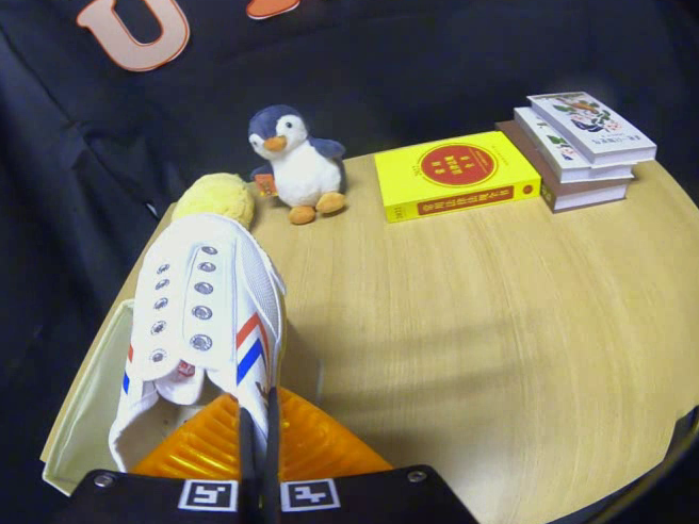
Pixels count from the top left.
(1) Depth of the pale open storage box at 87,412 from the viewer, in inches?
Solution: Its depth is about 9.7 in.
(2) How far does the point at 370,346 lie from the point of view of this shot, in inches?
Solution: I'd say 16.0 in.
(3) Does the point at 313,252 lie beyond 31 in of the camera?
Solution: No
(4) How far does the point at 504,344 lie from the point of view of this shot, in inches?
Solution: Maybe 14.2 in.
(5) Estimate how far from the lens the point at 499,137 is. Give it in inches.
Solution: Estimated at 23.1 in.
(6) Quick check: how far is the point at 499,137 from the pale open storage box at 87,412, in inches?
Solution: About 30.7 in, straight-line.
